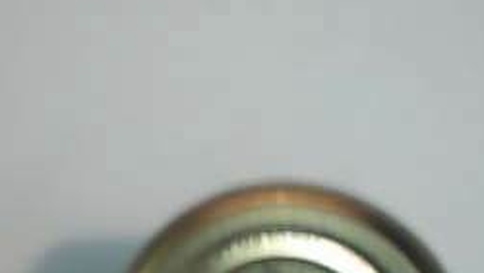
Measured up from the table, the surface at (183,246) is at 3.9 centimeters.
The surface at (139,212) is 0.0 centimeters above the table.
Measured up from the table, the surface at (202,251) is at 3.9 centimeters.
